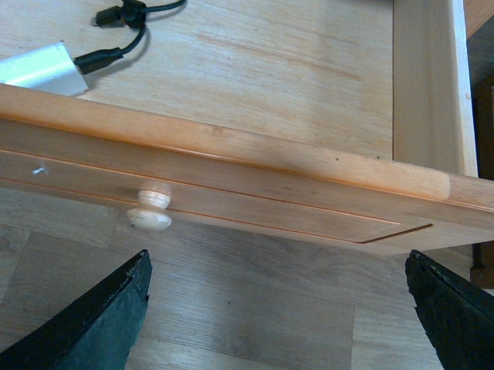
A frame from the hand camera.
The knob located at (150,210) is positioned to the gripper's left.
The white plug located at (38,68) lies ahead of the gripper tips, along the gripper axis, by 13.2 cm.
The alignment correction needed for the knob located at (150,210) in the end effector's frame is 6.1 cm to the left and 2.4 cm down.
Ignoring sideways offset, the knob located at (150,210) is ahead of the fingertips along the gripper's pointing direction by 6.3 cm.
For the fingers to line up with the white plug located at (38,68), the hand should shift 14.3 cm to the left.
